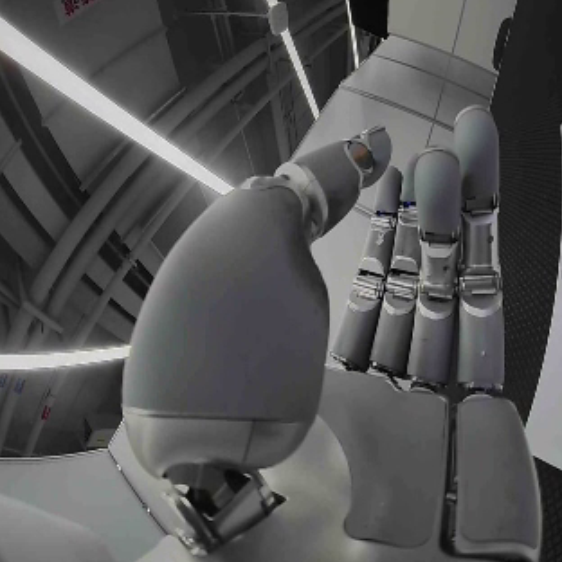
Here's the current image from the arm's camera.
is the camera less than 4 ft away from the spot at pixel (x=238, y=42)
No

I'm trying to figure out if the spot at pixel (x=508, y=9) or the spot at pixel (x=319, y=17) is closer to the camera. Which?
spot at pixel (x=508, y=9)

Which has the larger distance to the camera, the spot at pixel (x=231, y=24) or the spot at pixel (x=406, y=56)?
spot at pixel (x=231, y=24)

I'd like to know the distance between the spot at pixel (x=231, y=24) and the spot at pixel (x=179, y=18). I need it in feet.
1.8

